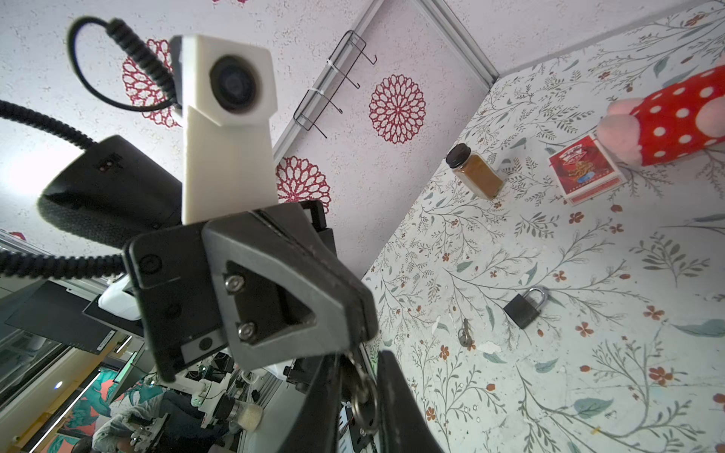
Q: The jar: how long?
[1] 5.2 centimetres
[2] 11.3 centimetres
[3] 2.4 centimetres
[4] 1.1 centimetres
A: 2
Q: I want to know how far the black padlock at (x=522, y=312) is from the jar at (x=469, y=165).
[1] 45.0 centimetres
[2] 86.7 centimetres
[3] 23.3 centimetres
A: 3
